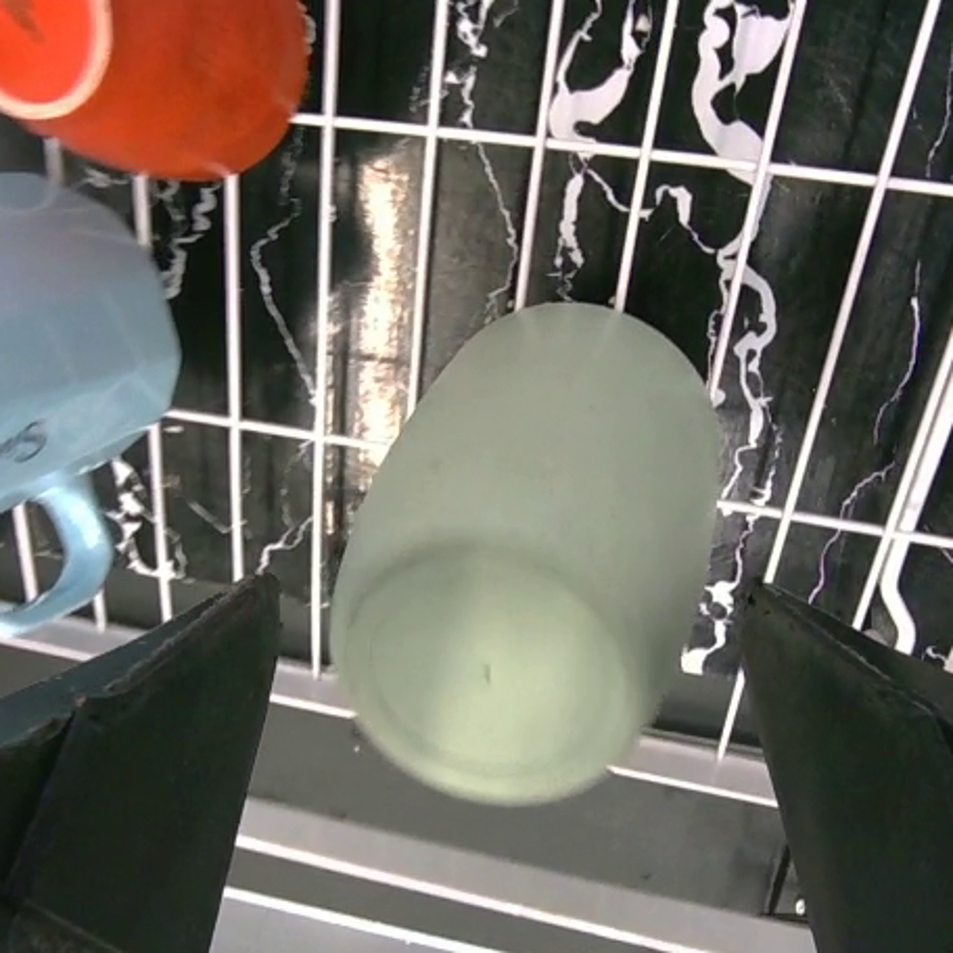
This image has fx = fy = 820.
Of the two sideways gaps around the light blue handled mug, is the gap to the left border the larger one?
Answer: no
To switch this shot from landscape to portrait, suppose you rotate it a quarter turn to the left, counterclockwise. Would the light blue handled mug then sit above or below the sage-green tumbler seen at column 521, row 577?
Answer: below
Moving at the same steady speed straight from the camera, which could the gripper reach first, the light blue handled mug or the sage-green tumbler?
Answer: the sage-green tumbler
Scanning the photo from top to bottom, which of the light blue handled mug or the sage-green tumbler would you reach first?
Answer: the light blue handled mug
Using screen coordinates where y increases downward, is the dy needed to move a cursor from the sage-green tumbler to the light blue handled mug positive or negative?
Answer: negative
